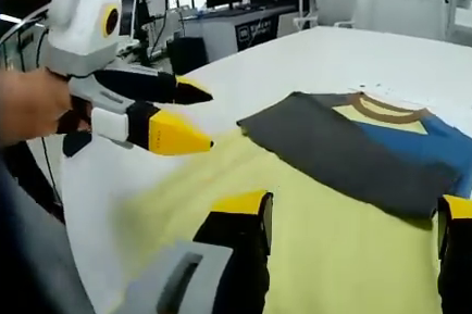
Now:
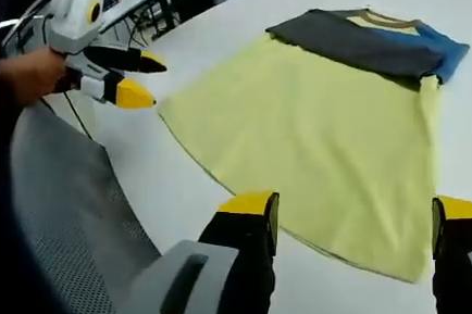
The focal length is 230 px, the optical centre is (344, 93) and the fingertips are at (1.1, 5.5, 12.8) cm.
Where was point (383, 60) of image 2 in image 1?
[383, 185]
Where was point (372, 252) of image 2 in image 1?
out of view
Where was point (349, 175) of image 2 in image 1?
out of view
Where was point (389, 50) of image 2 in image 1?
[391, 167]
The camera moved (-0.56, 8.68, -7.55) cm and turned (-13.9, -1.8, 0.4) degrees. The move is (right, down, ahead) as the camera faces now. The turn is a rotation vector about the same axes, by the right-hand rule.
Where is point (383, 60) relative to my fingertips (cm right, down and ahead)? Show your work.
Same point in image 1: (383, 185)
Lens distortion: too large to triangulate
Estimated depth ~ 32.2 cm
Right of the camera = (x - centre x) * depth / focal length = (383 - 344) * 32.2 / 230 = 5.5 cm
Down from the camera = (y - centre y) * depth / focal length = (60 - 93) * 32.2 / 230 = -4.6 cm
From the fingertips = (right, down, depth) - fingertips = (5.5, -4.6, 32.2) - (1.1, 5.5, 12.8) = (4.4, -10.1, 19.4) cm
Between the fingers? no
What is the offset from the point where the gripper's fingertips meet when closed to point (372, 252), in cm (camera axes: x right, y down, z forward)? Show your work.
Same point in image 1: out of view, so can't triangulate
Estimated depth ~ 13.6 cm
Right of the camera ~ 2.0 cm
Down from the camera ~ 11.5 cm
From the fingertips = (right, down, depth) - fingertips = (2.0, 11.5, 13.6) - (1.1, 5.5, 12.8) = (0.9, 6.0, 0.8) cm
Between the fingers? no
